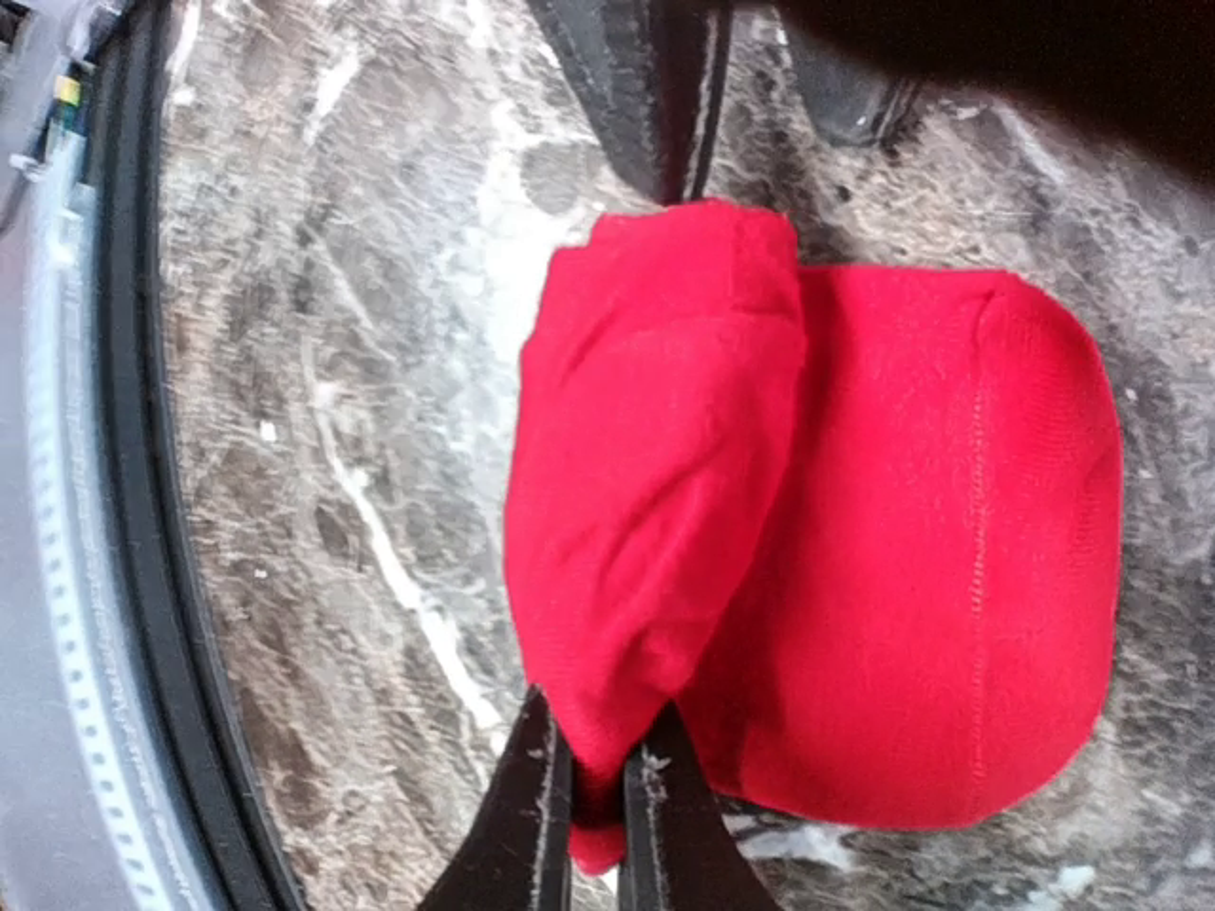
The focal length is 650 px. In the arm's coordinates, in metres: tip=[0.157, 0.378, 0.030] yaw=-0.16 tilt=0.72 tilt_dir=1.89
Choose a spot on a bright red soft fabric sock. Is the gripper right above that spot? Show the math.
Bright red soft fabric sock: at (817, 498)
Spot straight below the gripper: (650, 646)
Gap right in the picture ~ 0.027 m
Gap up in the picture ~ 0.026 m
Picture right, in the arm's axes = (cos(yaw), sin(yaw)) = (cos(-0.16), sin(-0.16)) = (0.987, -0.159)
Picture up, in the arm's axes = (-sin(yaw), cos(yaw)) = (0.159, 0.987)
Move = gap right * picture right + gap up * picture up = 0.027 * (0.987, -0.159) + 0.026 * (0.159, 0.987) = (0.031, 0.021) m
New position = tip + move = (0.157, 0.378) + (0.031, 0.021) = (0.188, 0.399) m
Length of the move = sqrt(0.031**2 + 0.021**2) = 0.037 m
Lined up (within 0.02 m)? 0.037 >= 0.02, so no
